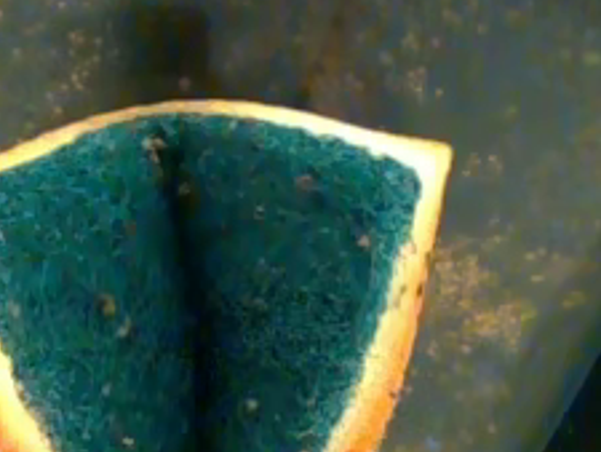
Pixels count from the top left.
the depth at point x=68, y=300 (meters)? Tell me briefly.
0.084m or so.
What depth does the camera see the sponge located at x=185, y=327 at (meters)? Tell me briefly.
Roughly 0.087m from the viewpoint.
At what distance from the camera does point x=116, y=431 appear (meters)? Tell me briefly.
The camera is 0.079m from point x=116, y=431.
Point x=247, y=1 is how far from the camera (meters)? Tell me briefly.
Looks like 0.168m.
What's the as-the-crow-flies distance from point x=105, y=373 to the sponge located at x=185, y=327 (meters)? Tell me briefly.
They're about 0.010m apart.
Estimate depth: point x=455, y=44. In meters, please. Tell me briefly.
Maybe 0.178m.
